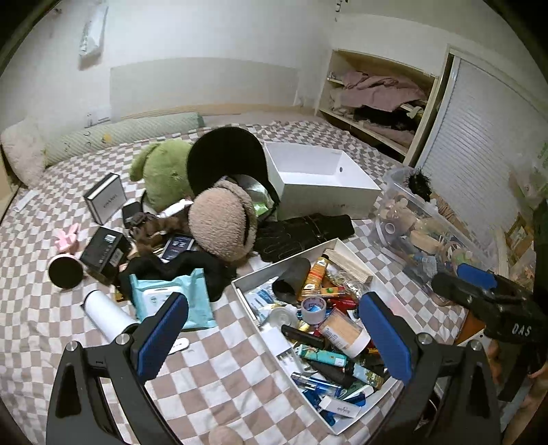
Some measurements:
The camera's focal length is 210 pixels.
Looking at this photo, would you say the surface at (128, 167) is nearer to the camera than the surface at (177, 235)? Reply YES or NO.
NO
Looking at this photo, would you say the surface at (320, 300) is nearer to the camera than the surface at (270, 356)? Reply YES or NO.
NO
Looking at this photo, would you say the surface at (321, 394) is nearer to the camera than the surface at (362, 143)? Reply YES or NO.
YES
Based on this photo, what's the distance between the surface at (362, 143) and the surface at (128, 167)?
It's about 1.236 m.
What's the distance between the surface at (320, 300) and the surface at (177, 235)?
About 0.332 m, straight-line.
